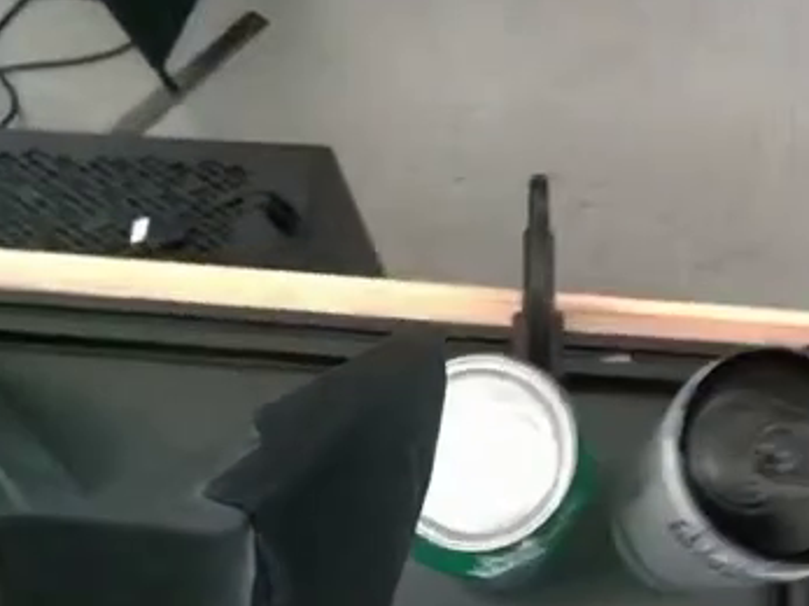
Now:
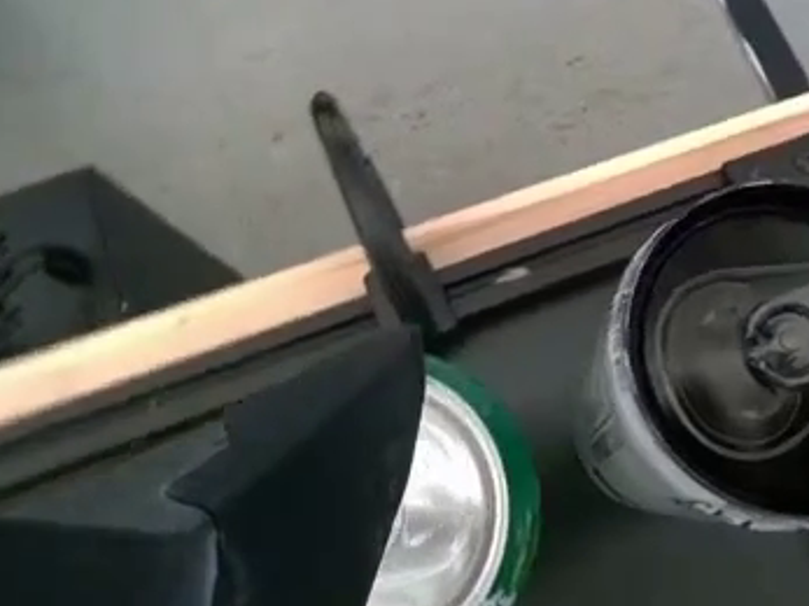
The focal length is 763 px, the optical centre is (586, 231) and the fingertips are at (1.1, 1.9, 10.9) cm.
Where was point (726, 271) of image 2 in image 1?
[759, 397]
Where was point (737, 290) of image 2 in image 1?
[760, 411]
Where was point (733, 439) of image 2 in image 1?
[730, 497]
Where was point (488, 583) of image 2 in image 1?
[531, 533]
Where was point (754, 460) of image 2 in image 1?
[741, 513]
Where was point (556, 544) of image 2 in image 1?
[556, 597]
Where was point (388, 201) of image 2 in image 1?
[552, 268]
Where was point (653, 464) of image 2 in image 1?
[669, 501]
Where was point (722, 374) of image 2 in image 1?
[731, 456]
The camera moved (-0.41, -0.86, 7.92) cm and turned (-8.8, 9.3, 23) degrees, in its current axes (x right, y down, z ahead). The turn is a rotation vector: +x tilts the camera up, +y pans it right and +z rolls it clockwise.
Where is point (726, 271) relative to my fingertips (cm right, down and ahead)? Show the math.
In image 1: (759, 397)
Lens distortion: small
Corrected for the turn = (759, 397) rotated by (8.8, -9.3, -23) degrees = (660, 224)
Parallax in x = 660 - 726 = -66 px
Pixels from centre = 660 - 586 = 74 px
Depth = (focal length * move right - pixels from centre * move ahead) / parallax = (763 * (-0.41) - 74 * 7.92) / (-66) = (-312.83 - 586.08) / (-66) = -898.91 / (-66) = 13.6 cm
Right of the camera = (x - centre x) * depth / focal length = (726 - 586) * 13.6 / 763 = 2.5 cm
Down from the camera = (y - centre y) * depth / focal length = (271 - 231) * 13.6 / 763 = 0.7 cm
From the fingertips = (right, down, depth) - fingertips = (2.5, 0.7, 13.6) - (1.1, 1.9, 10.9) = (1.4, -1.2, 2.7) cm
Between the fingers? no
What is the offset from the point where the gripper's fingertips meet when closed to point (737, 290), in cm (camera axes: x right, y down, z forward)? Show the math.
In image 1: (760, 411)
Lens distortion: small
Corrected for the turn = (760, 411) rotated by (8.8, -9.3, -23) degrees = (665, 236)
Parallax in x = 665 - 737 = -72 px
Pixels from centre = 665 - 586 = 79 px
Depth = (focal length * move right - pixels from centre * move ahead) / parallax = (763 * (-0.41) - 79 * 7.92) / (-72) = (-312.83 - 625.68) / (-72) = -938.51 / (-72) = 13.0 cm
Right of the camera = (x - centre x) * depth / focal length = (737 - 586) * 13.0 / 763 = 2.6 cm
Down from the camera = (y - centre y) * depth / focal length = (290 - 231) * 13.0 / 763 = 1.0 cm
From the fingertips = (right, down, depth) - fingertips = (2.6, 1.0, 13.0) - (1.1, 1.9, 10.9) = (1.5, -0.9, 2.1) cm
Between the fingers? no
